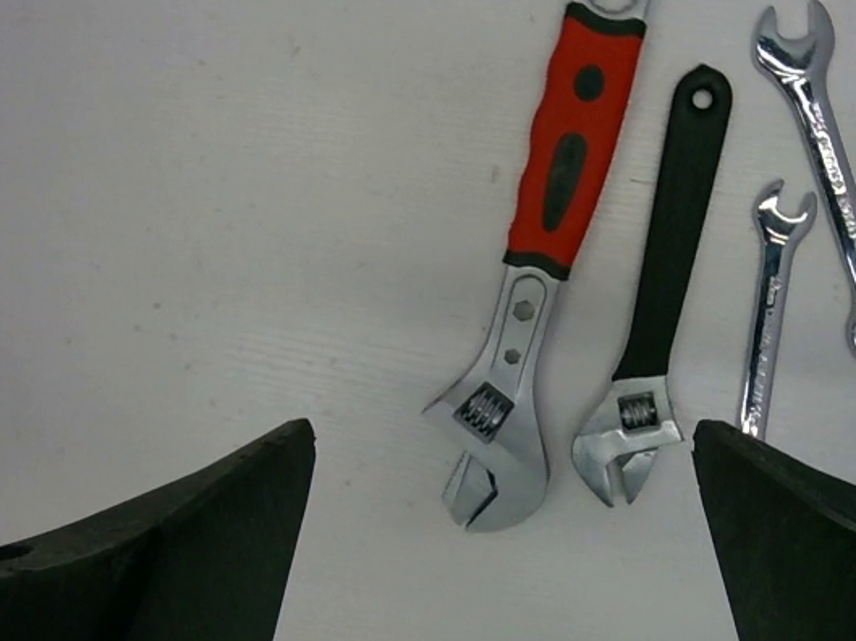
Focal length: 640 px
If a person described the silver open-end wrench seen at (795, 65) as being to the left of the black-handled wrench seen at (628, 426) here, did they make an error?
yes
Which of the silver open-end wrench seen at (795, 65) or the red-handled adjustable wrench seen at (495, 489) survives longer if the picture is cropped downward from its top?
the red-handled adjustable wrench
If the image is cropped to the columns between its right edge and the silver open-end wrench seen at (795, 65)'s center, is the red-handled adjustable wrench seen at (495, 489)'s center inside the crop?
no
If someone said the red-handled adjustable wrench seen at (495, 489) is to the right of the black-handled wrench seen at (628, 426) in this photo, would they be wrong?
yes
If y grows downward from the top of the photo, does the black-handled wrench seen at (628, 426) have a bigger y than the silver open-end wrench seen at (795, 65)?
yes
